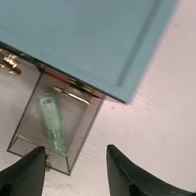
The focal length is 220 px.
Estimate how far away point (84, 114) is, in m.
0.323
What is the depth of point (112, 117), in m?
0.330
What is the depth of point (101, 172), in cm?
33.9
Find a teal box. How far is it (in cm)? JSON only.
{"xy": [60, 26], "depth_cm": 16.3}
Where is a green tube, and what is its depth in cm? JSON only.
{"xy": [52, 123], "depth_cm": 31.3}
